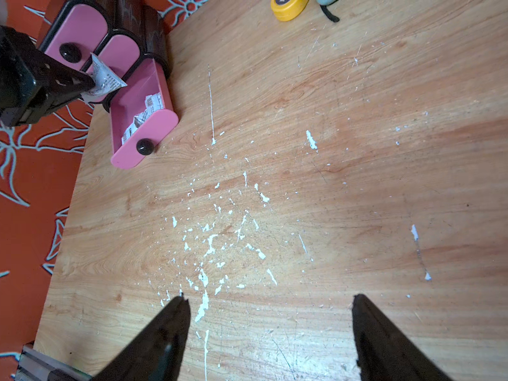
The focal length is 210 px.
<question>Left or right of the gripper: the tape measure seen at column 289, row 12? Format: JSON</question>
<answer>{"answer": "right"}</answer>
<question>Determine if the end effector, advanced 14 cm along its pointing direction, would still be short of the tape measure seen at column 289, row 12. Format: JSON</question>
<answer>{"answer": true}</answer>
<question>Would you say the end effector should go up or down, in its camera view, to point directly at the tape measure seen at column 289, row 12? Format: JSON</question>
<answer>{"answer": "up"}</answer>
